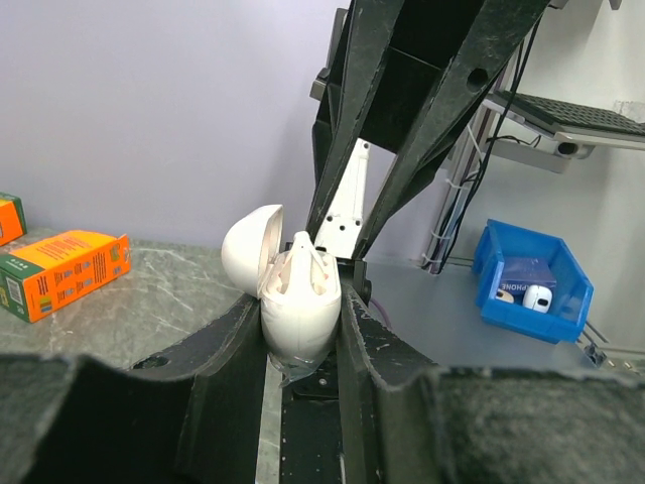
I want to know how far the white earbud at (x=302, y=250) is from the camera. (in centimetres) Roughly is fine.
Around 12 cm
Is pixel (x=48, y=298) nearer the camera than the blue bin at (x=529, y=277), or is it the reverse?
Pixel (x=48, y=298)
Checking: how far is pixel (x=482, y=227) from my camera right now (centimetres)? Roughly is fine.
Around 84 cm
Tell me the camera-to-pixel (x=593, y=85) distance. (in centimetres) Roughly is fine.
Around 71 cm
